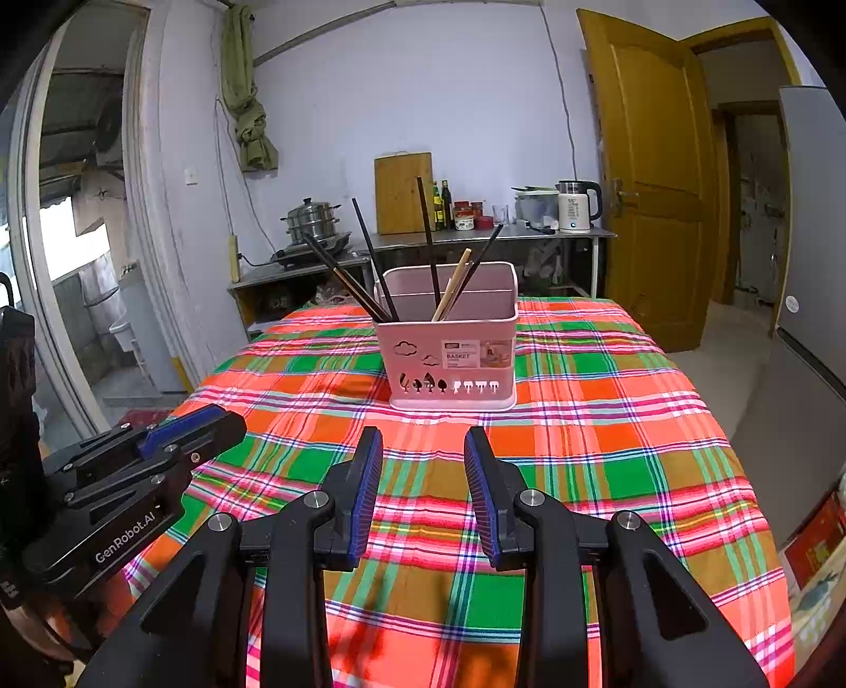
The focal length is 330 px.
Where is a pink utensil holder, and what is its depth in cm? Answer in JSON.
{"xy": [453, 364], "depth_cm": 33.4}
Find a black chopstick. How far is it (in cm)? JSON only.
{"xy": [395, 311], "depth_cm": 34.5}
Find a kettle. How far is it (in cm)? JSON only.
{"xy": [574, 201], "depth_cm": 117.0}
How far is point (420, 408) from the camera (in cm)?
37.0
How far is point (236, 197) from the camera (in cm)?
135.5
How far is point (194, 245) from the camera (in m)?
1.13
